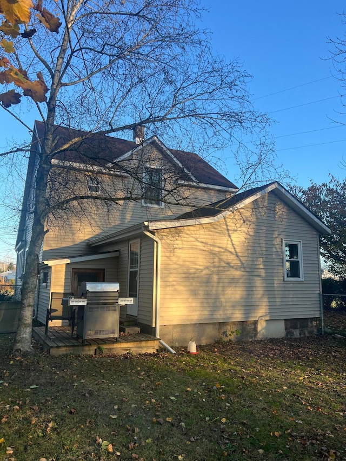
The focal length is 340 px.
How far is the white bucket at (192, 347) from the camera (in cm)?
861.7
